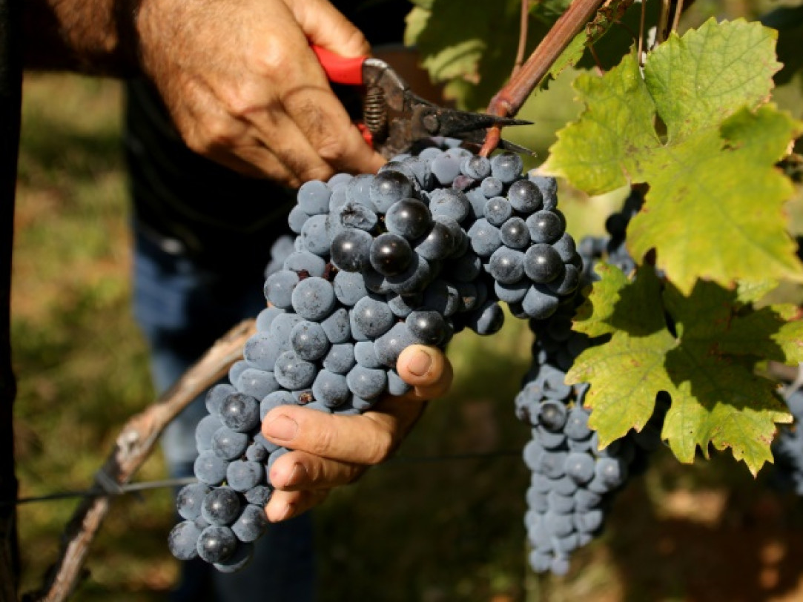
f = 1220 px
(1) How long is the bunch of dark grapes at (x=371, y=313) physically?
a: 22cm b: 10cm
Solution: a
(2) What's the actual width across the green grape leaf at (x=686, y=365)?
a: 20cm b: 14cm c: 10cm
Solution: c
